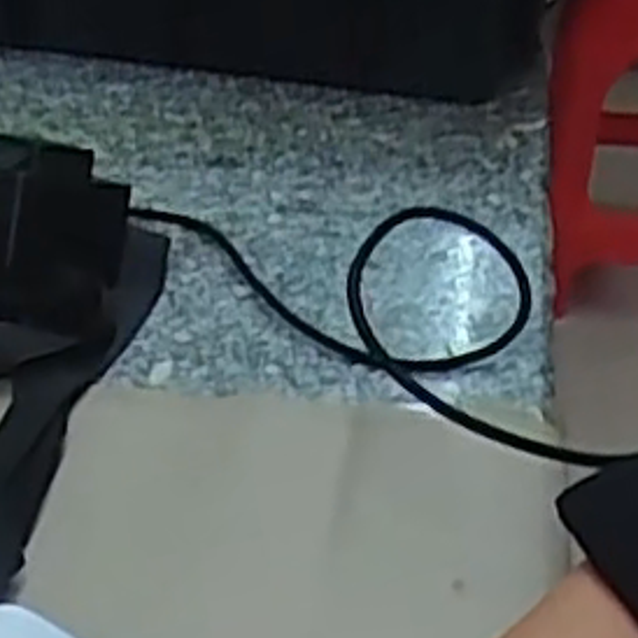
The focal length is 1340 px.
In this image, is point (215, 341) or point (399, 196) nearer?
point (215, 341)

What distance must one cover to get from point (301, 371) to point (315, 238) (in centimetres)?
13.0

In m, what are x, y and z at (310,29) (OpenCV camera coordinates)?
(-0.006, -0.190, 0.896)

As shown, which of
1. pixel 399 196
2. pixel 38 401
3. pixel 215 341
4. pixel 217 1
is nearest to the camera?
pixel 38 401

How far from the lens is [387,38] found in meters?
0.91

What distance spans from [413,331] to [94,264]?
15.5cm

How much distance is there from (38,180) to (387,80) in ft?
1.26

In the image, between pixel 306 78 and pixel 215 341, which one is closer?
pixel 215 341

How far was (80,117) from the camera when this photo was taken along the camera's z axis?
2.881 ft

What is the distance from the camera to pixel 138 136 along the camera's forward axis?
2.787 feet

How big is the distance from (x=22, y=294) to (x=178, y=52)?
34.0cm

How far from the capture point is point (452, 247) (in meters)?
0.69

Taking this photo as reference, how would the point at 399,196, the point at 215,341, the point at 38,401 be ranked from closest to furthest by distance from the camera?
1. the point at 38,401
2. the point at 215,341
3. the point at 399,196

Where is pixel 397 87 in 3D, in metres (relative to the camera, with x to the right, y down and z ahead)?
(0.052, -0.156, 0.927)

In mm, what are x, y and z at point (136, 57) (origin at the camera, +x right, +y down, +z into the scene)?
(-126, -180, 930)

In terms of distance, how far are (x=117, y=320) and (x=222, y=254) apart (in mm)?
87

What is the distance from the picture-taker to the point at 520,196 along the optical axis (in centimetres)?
75.5

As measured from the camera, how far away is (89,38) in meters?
0.94

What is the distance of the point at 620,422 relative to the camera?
1912 mm

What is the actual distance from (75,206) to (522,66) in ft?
1.38

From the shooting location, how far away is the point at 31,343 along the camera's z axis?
1.945 ft

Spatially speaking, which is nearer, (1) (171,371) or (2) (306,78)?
(1) (171,371)

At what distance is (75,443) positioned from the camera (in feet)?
1.77
